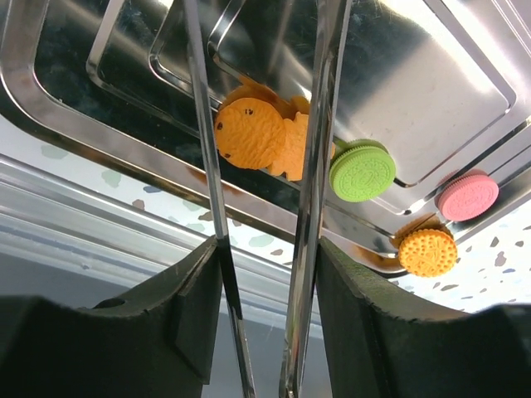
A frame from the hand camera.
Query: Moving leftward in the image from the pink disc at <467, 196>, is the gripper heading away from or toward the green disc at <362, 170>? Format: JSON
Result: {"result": "toward"}
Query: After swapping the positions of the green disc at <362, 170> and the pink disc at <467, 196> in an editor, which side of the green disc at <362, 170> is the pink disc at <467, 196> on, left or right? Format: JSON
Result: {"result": "left"}
